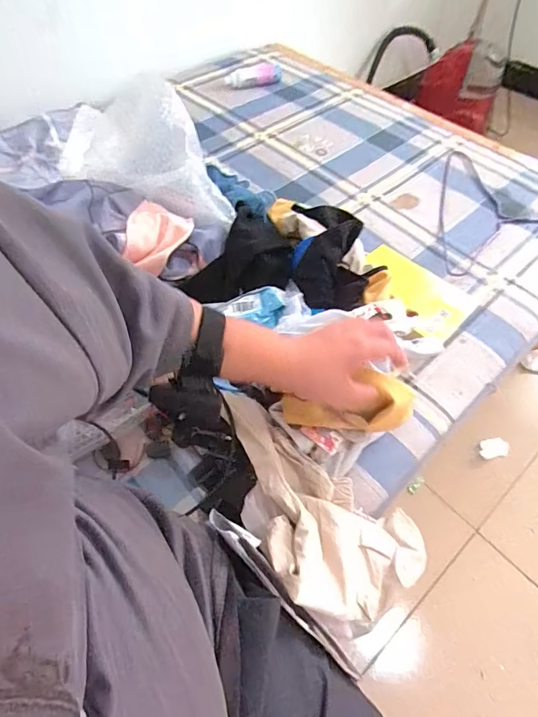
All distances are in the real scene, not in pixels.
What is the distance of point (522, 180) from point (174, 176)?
0.780 m

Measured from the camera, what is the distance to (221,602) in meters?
0.354

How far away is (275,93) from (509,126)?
59.04 inches

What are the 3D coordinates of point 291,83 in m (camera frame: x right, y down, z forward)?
(0.067, -0.789, 1.225)

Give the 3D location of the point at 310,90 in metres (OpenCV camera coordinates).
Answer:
(0.115, -0.741, 1.179)

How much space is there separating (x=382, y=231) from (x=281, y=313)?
38.0 centimetres

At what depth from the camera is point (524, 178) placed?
95.4 centimetres

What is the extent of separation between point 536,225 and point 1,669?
3.431 ft

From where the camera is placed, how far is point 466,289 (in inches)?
30.40

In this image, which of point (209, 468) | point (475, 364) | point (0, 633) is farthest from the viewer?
point (475, 364)

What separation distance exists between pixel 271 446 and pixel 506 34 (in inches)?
82.47

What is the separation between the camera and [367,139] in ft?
3.422

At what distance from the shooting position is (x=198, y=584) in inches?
14.02

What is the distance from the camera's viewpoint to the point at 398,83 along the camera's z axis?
6.416ft

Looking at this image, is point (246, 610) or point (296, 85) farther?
point (296, 85)

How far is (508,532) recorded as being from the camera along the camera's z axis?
974mm

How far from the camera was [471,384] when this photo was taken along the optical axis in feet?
2.205

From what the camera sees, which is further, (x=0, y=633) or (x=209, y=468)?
(x=209, y=468)

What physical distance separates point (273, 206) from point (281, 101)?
1.664 ft

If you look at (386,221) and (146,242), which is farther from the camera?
(386,221)

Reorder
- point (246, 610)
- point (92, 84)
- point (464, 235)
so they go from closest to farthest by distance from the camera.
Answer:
point (246, 610)
point (464, 235)
point (92, 84)

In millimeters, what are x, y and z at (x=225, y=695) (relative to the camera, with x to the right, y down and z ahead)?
(-31, 242, 299)

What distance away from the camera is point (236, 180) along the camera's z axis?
2.819ft
